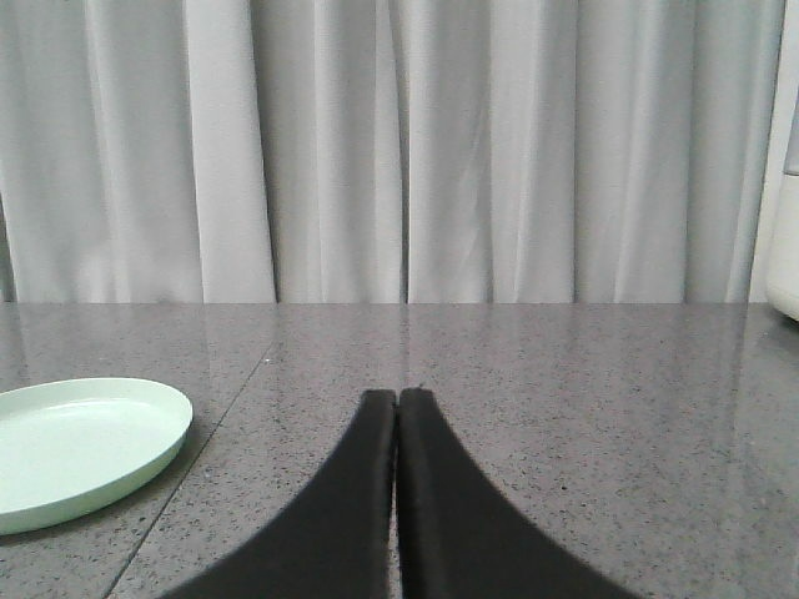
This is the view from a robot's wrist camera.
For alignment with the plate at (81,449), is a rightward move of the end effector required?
Nope
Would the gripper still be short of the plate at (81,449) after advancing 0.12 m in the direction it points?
Yep
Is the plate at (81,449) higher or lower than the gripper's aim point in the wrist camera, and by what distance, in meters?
down by 0.187
